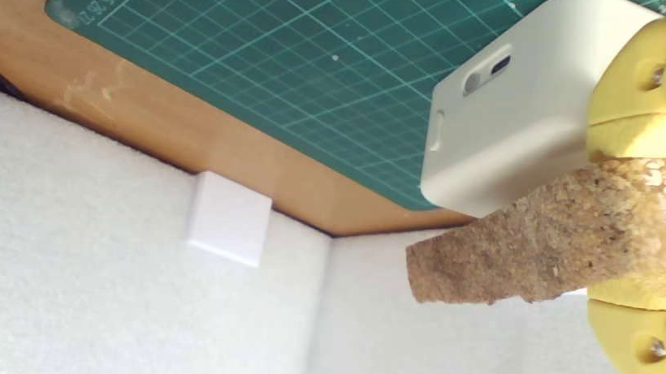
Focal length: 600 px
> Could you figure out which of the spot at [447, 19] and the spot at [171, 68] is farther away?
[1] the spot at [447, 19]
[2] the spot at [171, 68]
[2]
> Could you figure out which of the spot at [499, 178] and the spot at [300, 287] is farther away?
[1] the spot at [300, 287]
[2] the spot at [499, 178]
[1]
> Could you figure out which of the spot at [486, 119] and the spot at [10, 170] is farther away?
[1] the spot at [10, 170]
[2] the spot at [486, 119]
[1]
